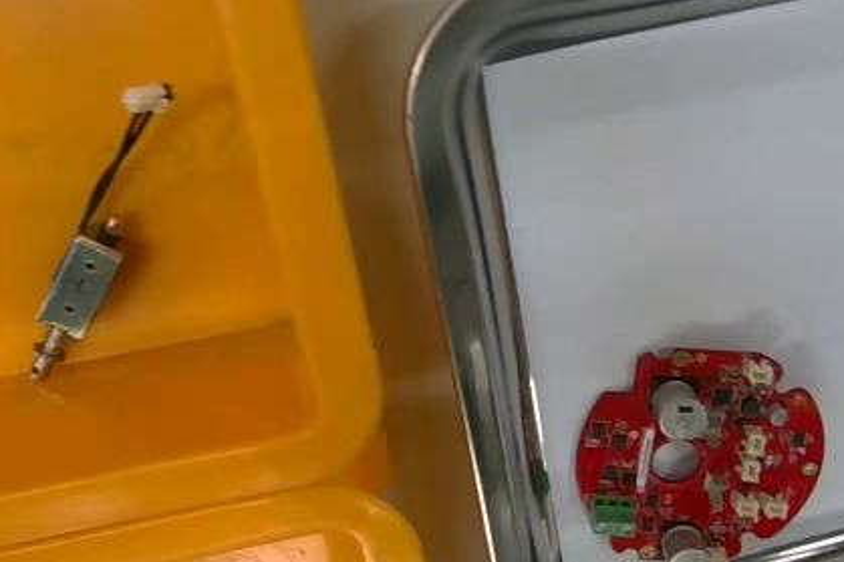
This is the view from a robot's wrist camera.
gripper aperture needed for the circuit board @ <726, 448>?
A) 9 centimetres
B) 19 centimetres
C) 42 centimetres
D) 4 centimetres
A

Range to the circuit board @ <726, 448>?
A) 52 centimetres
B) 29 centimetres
B

